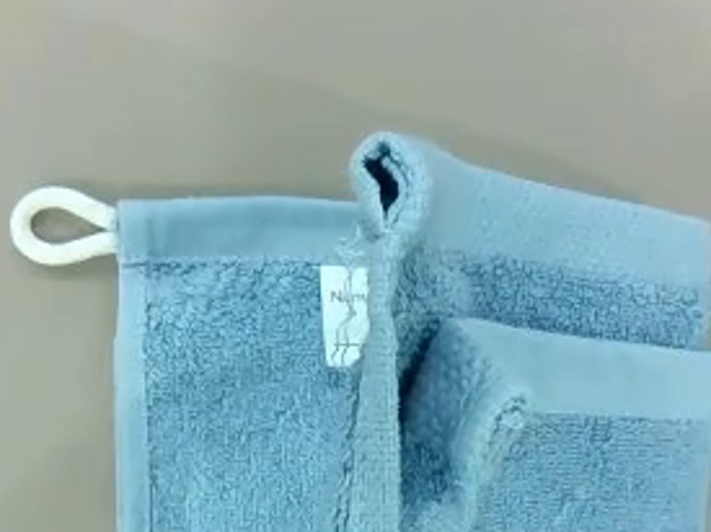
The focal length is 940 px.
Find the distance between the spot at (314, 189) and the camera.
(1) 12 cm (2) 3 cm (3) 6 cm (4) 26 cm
4
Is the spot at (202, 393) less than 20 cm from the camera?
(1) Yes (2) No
2
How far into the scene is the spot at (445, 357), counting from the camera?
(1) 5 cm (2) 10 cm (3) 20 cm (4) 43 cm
3
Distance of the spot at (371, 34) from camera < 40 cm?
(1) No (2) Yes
2
